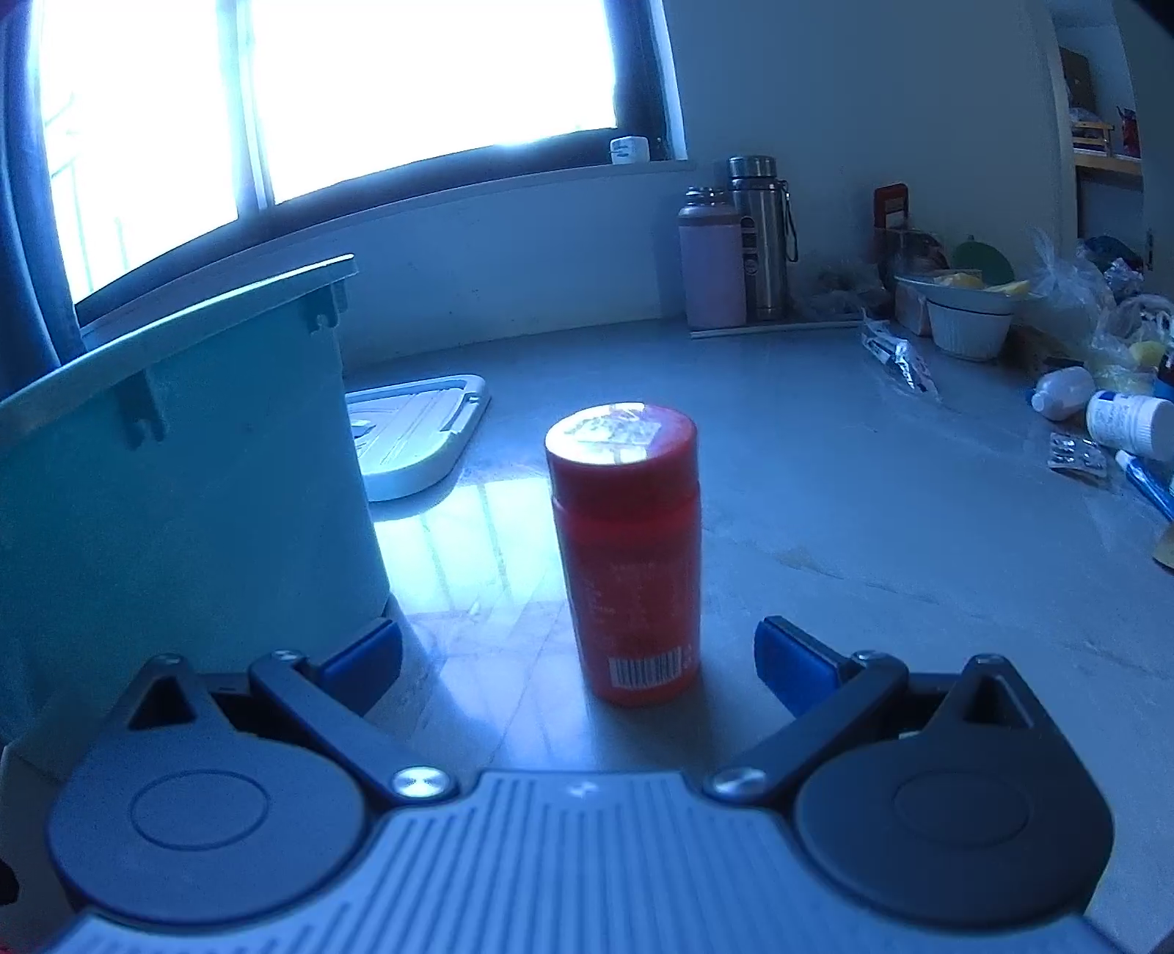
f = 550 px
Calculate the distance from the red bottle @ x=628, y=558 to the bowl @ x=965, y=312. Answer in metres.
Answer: 0.55m
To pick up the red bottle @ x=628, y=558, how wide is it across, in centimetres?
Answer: Looks like 5cm.
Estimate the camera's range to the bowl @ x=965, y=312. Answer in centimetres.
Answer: The bowl @ x=965, y=312 sits about 47cm away.
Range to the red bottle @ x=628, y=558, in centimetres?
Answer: 17cm, roughly.
